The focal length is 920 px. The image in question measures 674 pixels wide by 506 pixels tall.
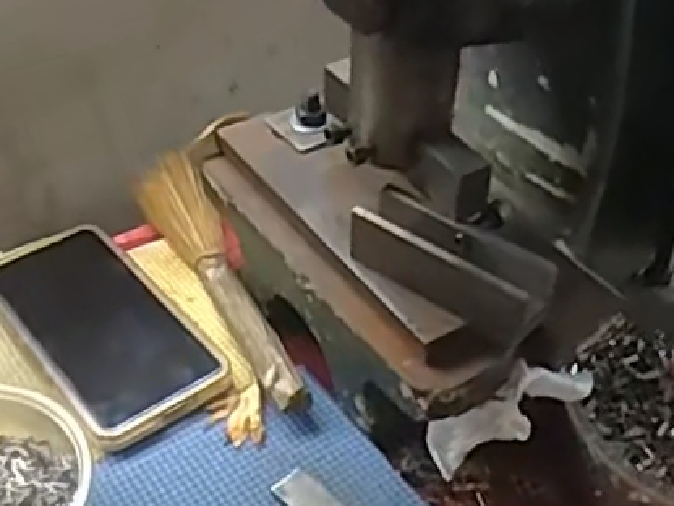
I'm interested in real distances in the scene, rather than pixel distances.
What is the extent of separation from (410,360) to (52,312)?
21.0 cm

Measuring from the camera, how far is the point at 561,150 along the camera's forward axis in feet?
1.537

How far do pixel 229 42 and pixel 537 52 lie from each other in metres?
0.331

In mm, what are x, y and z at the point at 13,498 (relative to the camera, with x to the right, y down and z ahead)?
(-137, 104, 391)

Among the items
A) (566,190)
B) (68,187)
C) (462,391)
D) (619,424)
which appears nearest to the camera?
(462,391)

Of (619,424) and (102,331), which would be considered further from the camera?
(102,331)

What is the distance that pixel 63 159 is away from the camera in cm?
70.8

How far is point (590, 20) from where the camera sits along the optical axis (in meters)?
0.433

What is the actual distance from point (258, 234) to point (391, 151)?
0.095 m

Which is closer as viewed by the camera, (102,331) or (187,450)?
(187,450)

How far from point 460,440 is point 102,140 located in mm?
409

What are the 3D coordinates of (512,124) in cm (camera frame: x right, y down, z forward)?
(9.4, -6.9, 49.2)

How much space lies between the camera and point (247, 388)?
1.540 ft

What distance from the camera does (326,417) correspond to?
0.457 m

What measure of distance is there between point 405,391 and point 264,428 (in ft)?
0.289

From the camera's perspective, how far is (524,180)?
0.491m

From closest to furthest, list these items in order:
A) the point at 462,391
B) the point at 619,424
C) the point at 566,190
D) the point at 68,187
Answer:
1. the point at 462,391
2. the point at 619,424
3. the point at 566,190
4. the point at 68,187

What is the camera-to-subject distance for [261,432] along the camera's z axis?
17.62 inches

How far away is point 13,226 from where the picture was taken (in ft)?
2.363

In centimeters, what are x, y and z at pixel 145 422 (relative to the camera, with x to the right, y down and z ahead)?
(-9.3, 8.2, 44.6)

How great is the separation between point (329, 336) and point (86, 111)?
13.70 inches

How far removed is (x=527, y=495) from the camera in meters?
0.429

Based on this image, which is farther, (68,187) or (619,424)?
(68,187)
